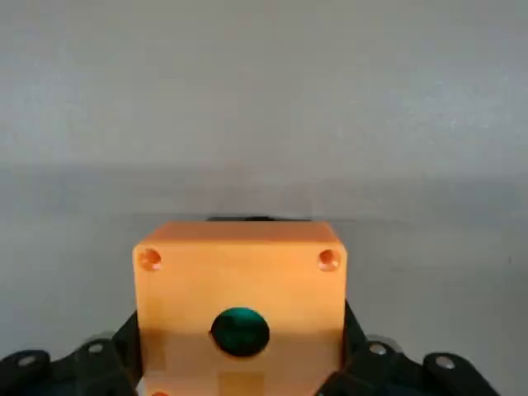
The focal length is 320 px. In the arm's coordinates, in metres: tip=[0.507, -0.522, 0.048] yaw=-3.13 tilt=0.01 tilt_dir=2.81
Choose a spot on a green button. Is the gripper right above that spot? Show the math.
Green button: at (239, 332)
Spot straight below the gripper: (248, 306)
Offset right in the image ≈ -0.001 m
Offset up in the image ≈ 0.006 m, after correcting for the viewing angle (in raw pixels, the point is below the landing spot)
Image right, in the arm's axes = (cos(yaw), sin(yaw)) = (cos(-3.13), sin(-3.13)) = (-1.000, -0.012)
Image up, in the arm's axes = (-sin(yaw), cos(yaw)) = (0.012, -1.000)
Move = offset right × image right + offset up × image up = -0.001 × (-1.000, -0.012) + 0.006 × (0.012, -1.000) = (0.001, -0.006) m
New position = tip + move = (0.507, -0.522) + (0.001, -0.006) = (0.508, -0.528) m
Distance to move = √(0.001² + (-0.006)²) = 0.006 m
Lined up (within 0.02 m)? 0.006 < 0.02, so yes
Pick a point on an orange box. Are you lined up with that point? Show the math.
Orange box: at (239, 289)
Spot straight below the gripper: (248, 306)
Offset right in the image ≈ -0.001 m
Offset up in the image ≈ 0.024 m
Image right, in the arm's axes = (cos(yaw), sin(yaw)) = (cos(-3.13), sin(-3.13)) = (-1.000, -0.012)
Image up, in the arm's axes = (-sin(yaw), cos(yaw)) = (0.012, -1.000)
Move = offset right × image right + offset up × image up = -0.001 × (-1.000, -0.012) + 0.024 × (0.012, -1.000) = (0.001, -0.024) m
New position = tip + move = (0.507, -0.522) + (0.001, -0.024) = (0.508, -0.546) m
Distance to move = √(0.001² + (-0.024)²) = 0.024 m
Lined up (within 0.02 m)? 0.024 ≥ 0.02, so no
